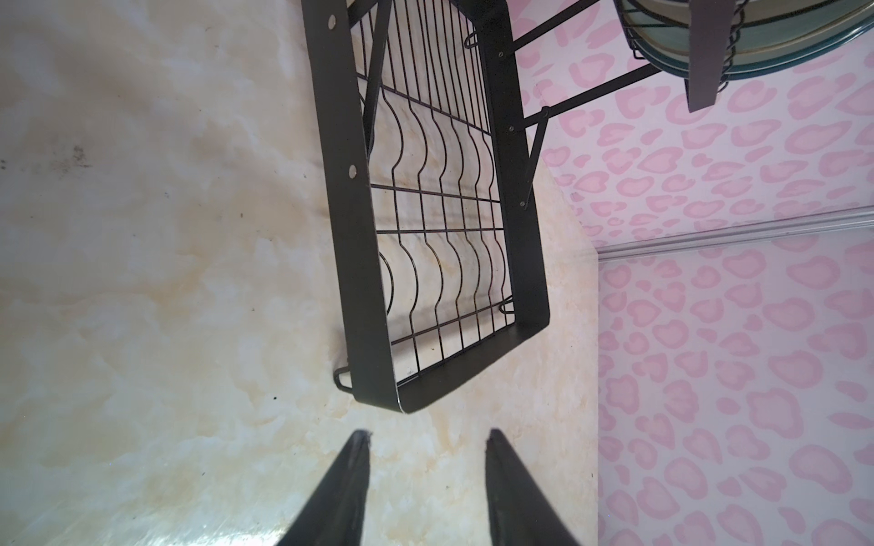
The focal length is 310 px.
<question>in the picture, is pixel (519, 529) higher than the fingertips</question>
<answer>no</answer>
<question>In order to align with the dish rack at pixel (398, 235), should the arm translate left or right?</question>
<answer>left</answer>
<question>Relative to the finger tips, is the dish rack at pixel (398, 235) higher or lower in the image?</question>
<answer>higher</answer>
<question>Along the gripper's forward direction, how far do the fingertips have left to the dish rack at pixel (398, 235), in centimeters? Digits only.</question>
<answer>21.7</answer>
